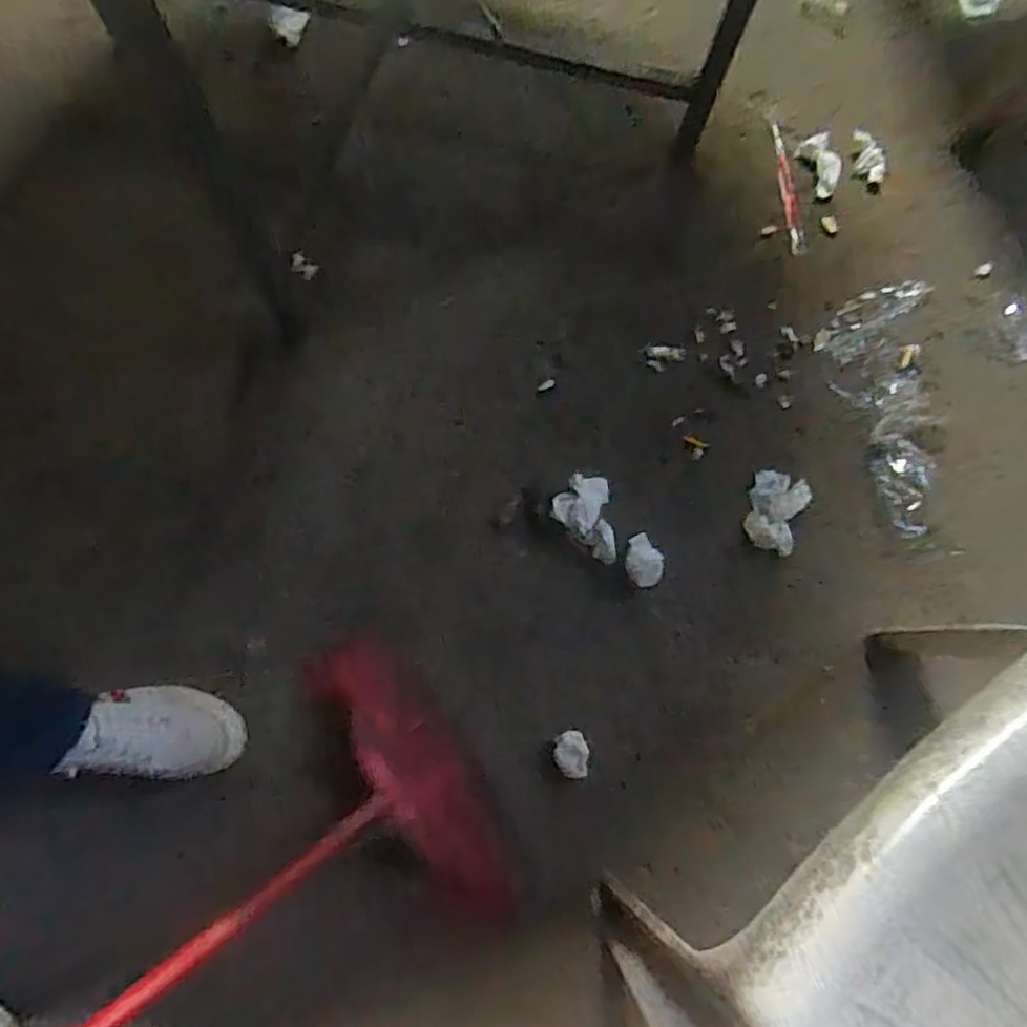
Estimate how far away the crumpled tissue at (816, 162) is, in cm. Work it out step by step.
Edge pixels: (803, 139), (832, 198)
True span ≈ 9.7 cm
Span in pixels = sqrt((832 - 803)^2 + (198 - 139)^2) = 66 px
Focal length ≈ 720 px
Depth = focal length * true span / span in pixels = 720 * 9.7 / 66 = 105.8 cm
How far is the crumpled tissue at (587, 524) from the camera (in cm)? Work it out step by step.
Edge pixels: (592, 476), (603, 564)
True span ≈ 11.6 cm
Span in pixels = sqrt((603 - 592)^2 + (564 - 476)^2) = 89 px
Depth = focal length * true span / span in pixels = 720 * 11.6 / 89 = 93.8 cm
